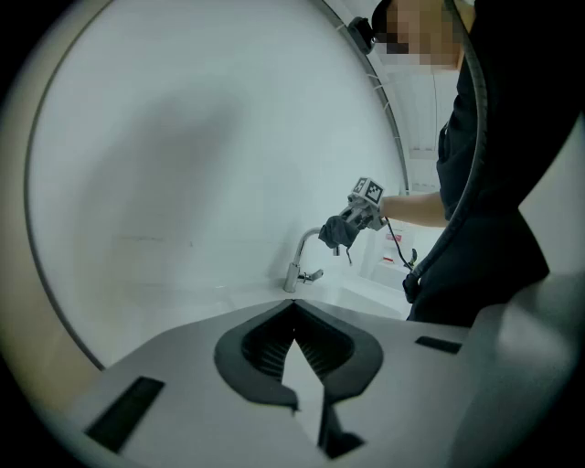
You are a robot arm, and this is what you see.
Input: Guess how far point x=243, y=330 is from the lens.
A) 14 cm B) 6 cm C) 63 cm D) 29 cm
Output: B) 6 cm
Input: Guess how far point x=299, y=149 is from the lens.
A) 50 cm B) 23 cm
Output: A) 50 cm
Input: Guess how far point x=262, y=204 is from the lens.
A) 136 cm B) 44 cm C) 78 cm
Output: B) 44 cm
